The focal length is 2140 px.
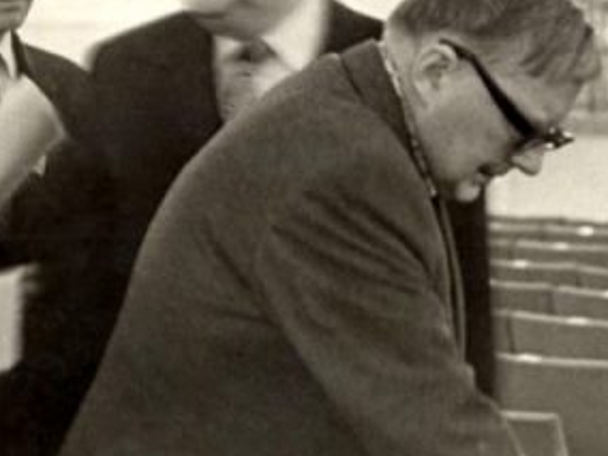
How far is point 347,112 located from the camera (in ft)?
6.34

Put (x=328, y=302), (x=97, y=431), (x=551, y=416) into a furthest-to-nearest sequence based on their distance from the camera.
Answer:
(x=551, y=416) → (x=97, y=431) → (x=328, y=302)

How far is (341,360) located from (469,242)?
1.57ft

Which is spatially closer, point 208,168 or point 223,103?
point 208,168

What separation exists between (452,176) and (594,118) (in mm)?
385

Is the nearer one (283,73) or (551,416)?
(283,73)

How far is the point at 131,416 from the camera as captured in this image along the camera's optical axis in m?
2.23

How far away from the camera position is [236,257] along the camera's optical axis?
195 cm

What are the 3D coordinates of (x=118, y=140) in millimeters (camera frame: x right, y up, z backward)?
(-206, 98, -2412)

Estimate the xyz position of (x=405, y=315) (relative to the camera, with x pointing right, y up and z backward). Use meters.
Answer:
(0.09, -0.08, -1.89)

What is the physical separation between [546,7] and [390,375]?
37 cm

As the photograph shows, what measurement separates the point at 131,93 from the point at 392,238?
603mm

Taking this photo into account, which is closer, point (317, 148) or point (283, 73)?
point (317, 148)

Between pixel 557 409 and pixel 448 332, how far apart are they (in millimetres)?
1063

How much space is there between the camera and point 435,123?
1.96m

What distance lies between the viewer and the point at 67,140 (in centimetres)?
243

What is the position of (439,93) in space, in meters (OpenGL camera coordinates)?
(0.12, 0.12, -1.95)

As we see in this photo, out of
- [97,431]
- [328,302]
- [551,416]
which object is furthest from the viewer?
[551,416]

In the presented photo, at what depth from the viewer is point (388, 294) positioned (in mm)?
1889

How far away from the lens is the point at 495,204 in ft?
7.84

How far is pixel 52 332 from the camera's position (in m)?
2.43

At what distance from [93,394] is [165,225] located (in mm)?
332

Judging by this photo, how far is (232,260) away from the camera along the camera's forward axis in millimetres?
1962
